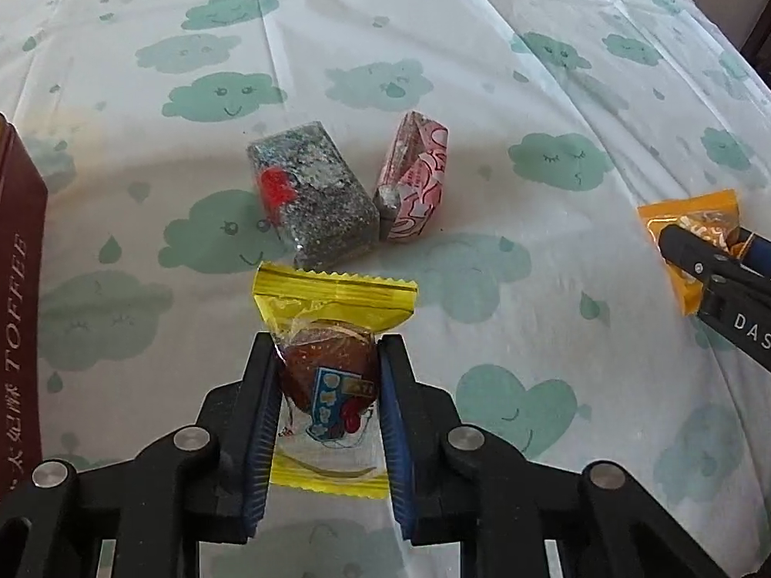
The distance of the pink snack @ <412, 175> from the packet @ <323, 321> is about 9.4 cm.
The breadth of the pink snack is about 2.6 cm.
